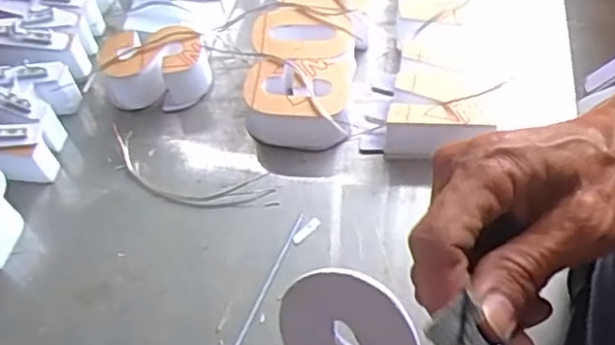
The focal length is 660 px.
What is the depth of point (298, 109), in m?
0.514
